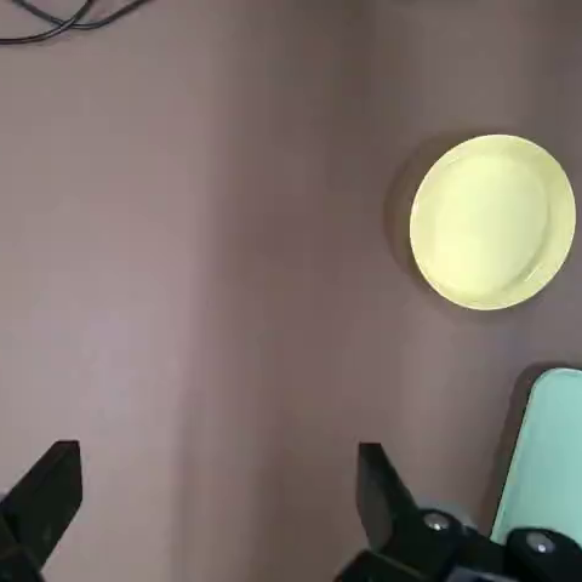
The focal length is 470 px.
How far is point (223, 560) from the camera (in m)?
0.551
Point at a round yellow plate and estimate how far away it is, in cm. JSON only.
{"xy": [494, 211], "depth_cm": 51.3}
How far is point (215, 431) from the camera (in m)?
0.529
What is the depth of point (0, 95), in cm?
46.5
